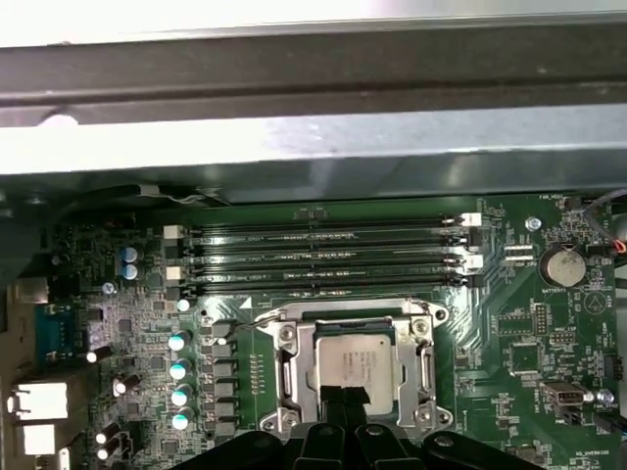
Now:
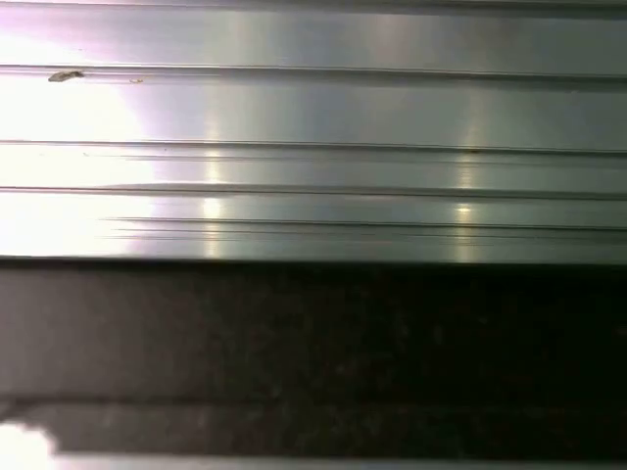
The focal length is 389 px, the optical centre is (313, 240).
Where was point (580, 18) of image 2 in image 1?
out of view
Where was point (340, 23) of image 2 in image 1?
out of view
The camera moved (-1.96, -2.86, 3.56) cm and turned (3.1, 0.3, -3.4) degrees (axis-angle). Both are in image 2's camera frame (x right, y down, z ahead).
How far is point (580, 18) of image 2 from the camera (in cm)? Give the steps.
In image 1: out of view, so can't triangulate
Depth by eye: about 19.9 cm
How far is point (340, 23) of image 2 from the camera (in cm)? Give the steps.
In image 1: out of view, so can't triangulate
Depth by eye: about 20.1 cm
